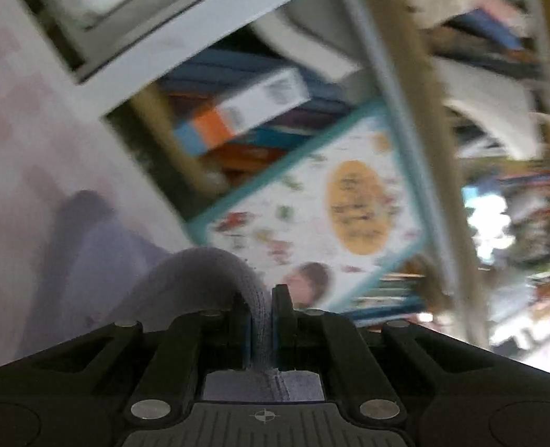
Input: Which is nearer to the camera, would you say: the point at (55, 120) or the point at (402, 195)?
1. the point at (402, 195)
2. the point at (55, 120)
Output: 2
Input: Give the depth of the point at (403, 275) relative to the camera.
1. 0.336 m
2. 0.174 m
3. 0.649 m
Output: 3
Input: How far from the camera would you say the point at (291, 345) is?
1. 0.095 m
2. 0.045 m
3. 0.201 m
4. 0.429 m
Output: 1
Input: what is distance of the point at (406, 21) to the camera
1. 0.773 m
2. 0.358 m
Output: 2
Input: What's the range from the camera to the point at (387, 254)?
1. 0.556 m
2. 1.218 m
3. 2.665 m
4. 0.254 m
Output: 1
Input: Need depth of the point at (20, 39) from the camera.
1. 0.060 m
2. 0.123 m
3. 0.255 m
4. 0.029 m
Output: 3
